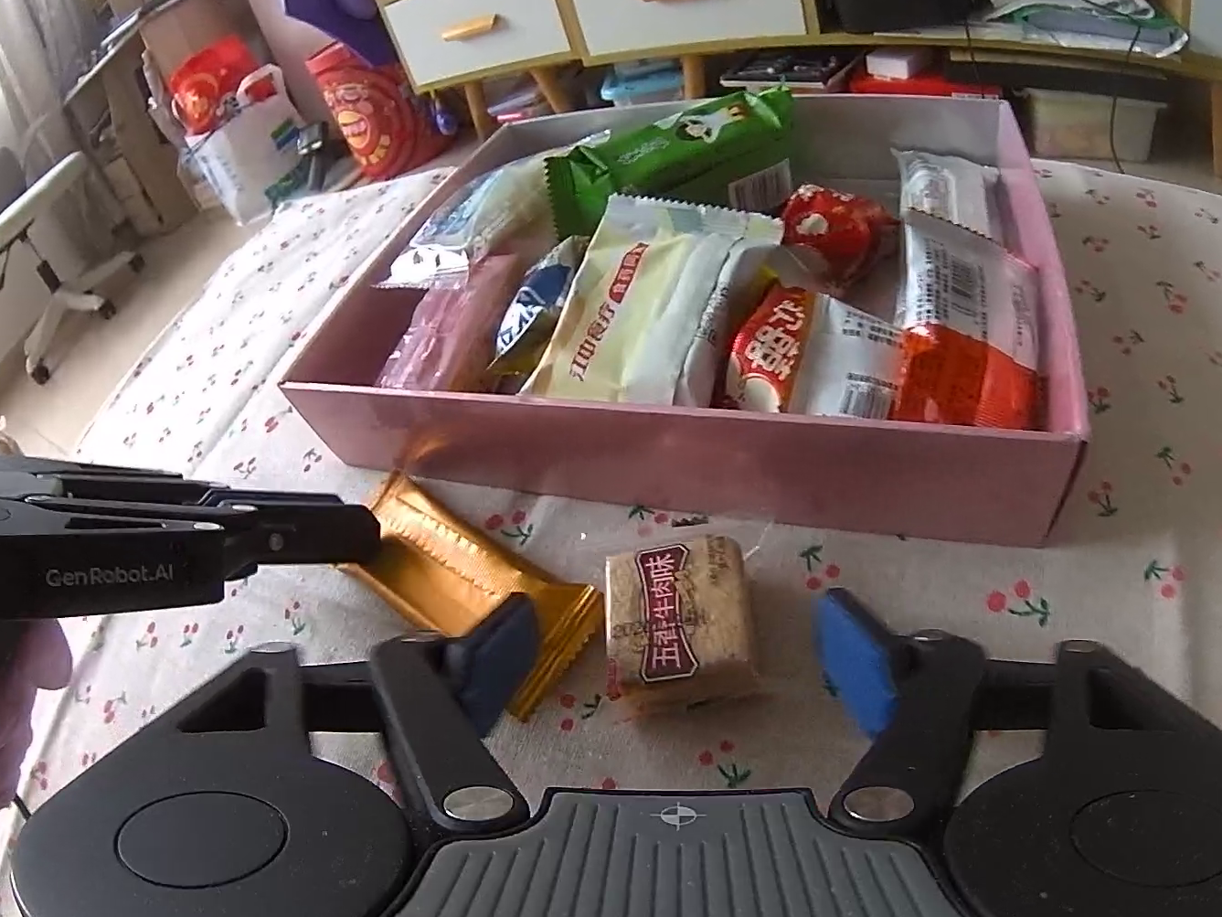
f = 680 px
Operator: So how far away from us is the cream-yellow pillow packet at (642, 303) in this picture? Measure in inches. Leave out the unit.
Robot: 8.1
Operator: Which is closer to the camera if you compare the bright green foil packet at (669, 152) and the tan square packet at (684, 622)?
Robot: tan square packet
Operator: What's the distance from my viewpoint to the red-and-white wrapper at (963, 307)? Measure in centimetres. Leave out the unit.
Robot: 17.3
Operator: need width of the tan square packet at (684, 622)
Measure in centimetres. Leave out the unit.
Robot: 3.5
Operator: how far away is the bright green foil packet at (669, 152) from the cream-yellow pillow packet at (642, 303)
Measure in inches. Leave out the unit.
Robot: 3.2
